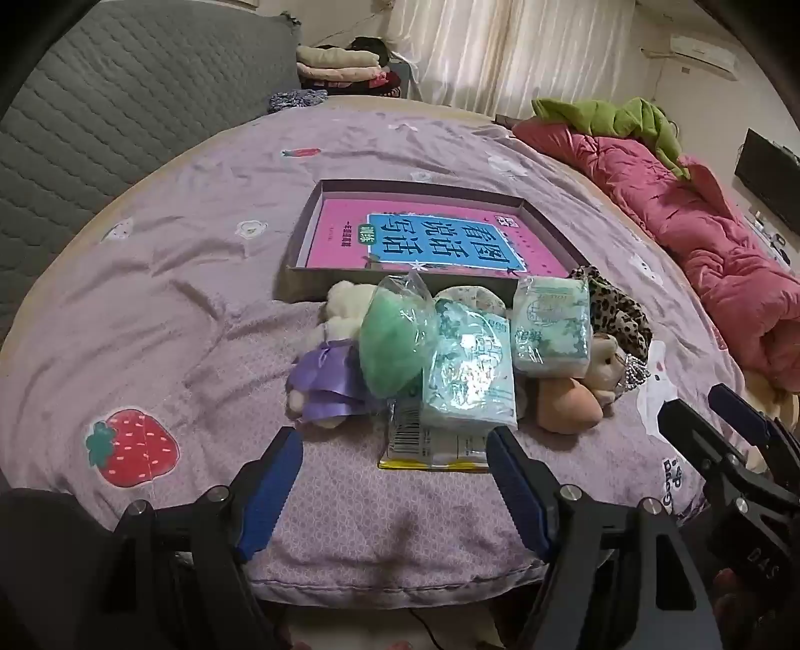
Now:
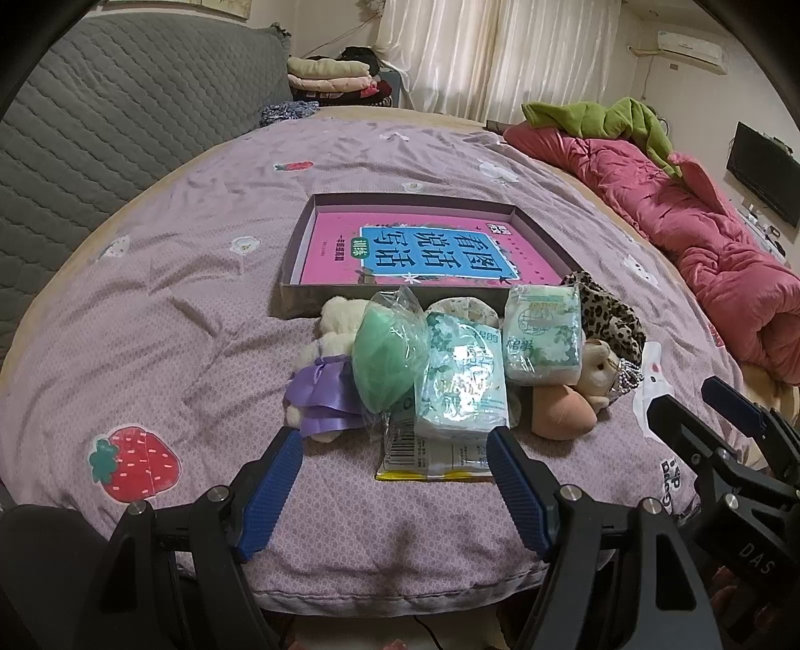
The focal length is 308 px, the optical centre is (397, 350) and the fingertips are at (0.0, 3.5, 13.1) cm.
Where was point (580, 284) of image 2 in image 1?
[588, 278]
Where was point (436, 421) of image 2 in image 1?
[443, 409]
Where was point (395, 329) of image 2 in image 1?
[405, 313]
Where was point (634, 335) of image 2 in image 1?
[641, 330]
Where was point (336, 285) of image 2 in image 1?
[342, 270]
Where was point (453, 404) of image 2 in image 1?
[460, 392]
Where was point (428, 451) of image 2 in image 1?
[433, 440]
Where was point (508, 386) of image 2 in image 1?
[516, 376]
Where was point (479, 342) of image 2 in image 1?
[487, 331]
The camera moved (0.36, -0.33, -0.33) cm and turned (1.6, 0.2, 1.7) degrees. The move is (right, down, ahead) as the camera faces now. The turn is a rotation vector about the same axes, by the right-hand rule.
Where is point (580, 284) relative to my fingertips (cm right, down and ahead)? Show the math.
In image 1: (588, 278)
Lens distortion: too large to triangulate
Depth by eye ~ 21.2 cm
Right of the camera ~ 14.8 cm
Down from the camera ~ -5.3 cm
From the fingertips = (right, down, depth) - fingertips = (14.8, -5.3, 21.2) - (0.0, 3.5, 13.1) = (14.8, -8.8, 8.1) cm
Is that point where the fingertips would close? no
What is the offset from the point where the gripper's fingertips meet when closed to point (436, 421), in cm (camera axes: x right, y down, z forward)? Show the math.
In image 1: (443, 409)
Lens distortion: small
With the camera's turn undone = (443, 409) rotated by (-1.6, -0.2, -1.7) degrees = (444, 417)
Disparity in x = 444 - 436 = 8 px, too small to triangulate
Depth by eye ~ 15.8 cm
Right of the camera = (x - centre x) * depth / focal length = (436 - 397) * 15.8 / 308 = 2.0 cm
Down from the camera = (y - centre y) * depth / focal length = (421 - 350) * 15.8 / 308 = 3.6 cm
From the fingertips = (right, down, depth) - fingertips = (2.0, 3.6, 15.8) - (0.0, 3.5, 13.1) = (2.0, 0.1, 2.7) cm
Is that point where the fingertips would close? no
